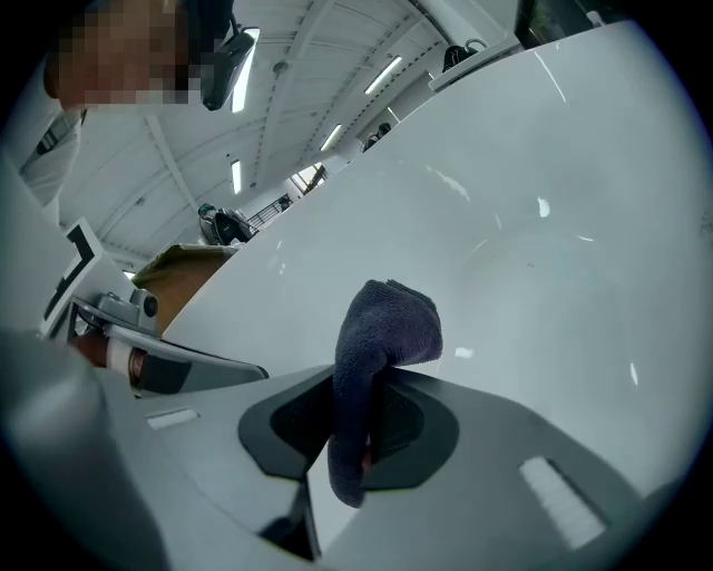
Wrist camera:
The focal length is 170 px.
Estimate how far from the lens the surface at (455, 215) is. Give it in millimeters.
Roughly 491 mm.
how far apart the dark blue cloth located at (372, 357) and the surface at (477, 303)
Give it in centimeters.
I get 45.0 cm.
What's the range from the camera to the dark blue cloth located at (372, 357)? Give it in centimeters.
The dark blue cloth located at (372, 357) sits about 7.6 cm away.
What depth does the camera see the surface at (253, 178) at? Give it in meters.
It's roughly 3.613 m from the lens.
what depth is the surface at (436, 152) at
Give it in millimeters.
Approximately 480 mm.
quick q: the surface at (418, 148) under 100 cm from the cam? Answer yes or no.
Yes.
